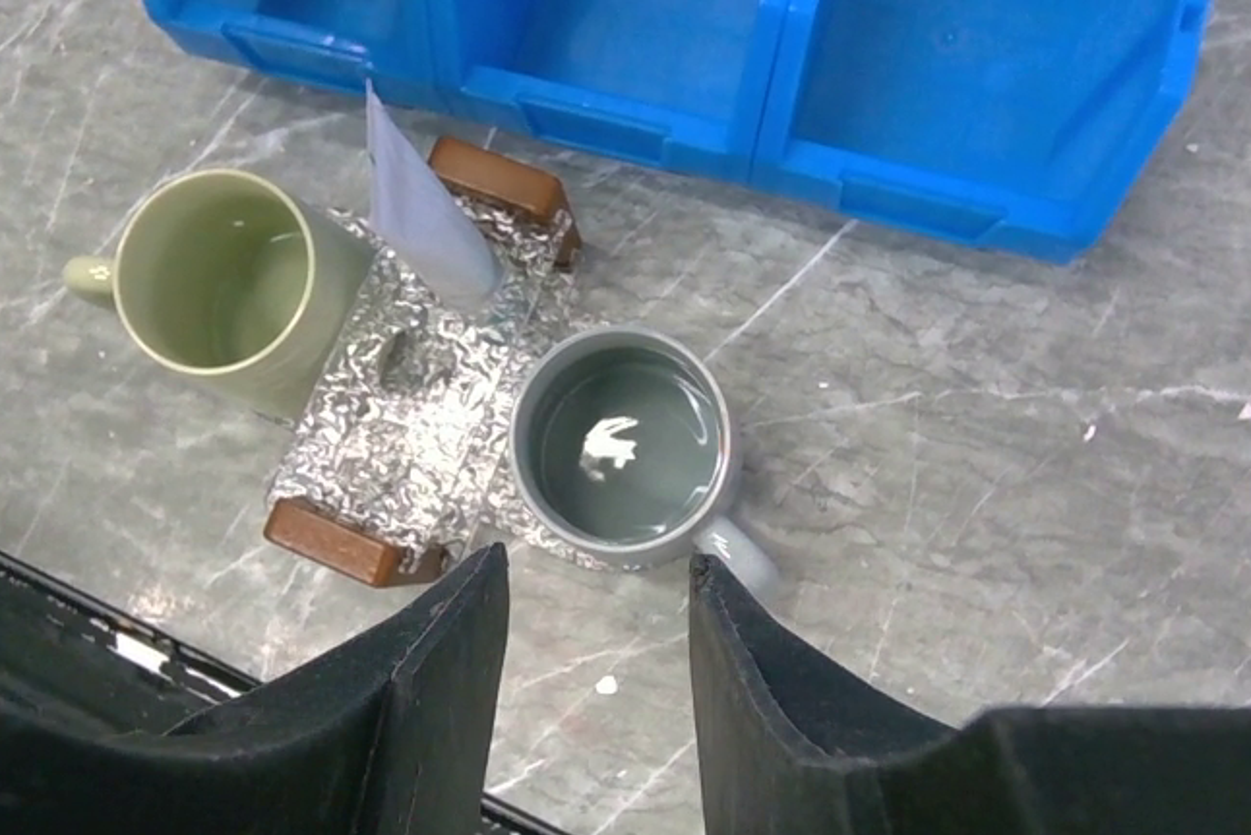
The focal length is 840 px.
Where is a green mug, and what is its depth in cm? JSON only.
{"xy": [231, 276], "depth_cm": 42.3}
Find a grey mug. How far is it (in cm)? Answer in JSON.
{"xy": [624, 450], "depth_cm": 41.6}
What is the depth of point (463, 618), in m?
0.11
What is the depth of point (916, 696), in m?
0.40
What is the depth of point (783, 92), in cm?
34.8
